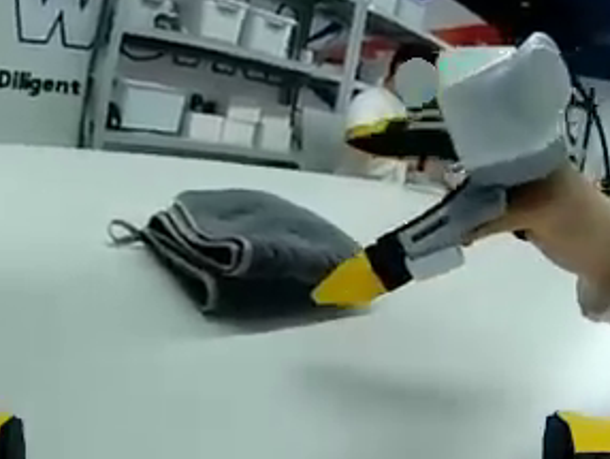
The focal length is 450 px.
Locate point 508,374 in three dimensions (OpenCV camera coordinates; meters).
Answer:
(0.170, 0.120, 0.334)

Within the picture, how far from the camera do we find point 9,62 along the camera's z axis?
207.7 centimetres

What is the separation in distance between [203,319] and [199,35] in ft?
7.497

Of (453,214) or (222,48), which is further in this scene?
(222,48)

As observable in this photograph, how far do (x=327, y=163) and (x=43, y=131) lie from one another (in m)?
1.692

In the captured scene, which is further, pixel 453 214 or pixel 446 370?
pixel 446 370

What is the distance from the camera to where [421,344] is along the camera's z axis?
0.364m

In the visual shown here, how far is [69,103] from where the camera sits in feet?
7.766

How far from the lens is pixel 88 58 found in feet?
7.727

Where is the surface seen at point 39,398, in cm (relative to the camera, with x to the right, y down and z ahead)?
(-13.7, 8.9, 19.3)

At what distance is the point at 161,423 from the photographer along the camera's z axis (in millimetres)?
207

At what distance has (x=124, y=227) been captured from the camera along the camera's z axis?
459mm

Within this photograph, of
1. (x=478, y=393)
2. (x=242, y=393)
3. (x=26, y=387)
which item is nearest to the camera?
(x=26, y=387)

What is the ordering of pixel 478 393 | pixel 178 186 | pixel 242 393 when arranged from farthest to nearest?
pixel 178 186, pixel 478 393, pixel 242 393

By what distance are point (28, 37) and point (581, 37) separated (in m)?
6.005

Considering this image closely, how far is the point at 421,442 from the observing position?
9.14 inches

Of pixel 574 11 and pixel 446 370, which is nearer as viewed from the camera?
pixel 446 370

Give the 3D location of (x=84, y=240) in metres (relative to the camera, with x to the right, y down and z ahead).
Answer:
(-0.232, 0.012, 0.434)

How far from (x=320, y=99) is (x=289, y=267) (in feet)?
10.259

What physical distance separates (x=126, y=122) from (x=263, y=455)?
2.482m

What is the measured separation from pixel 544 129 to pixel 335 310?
9.75 inches

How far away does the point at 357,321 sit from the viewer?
0.389 metres

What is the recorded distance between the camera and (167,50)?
2.532m
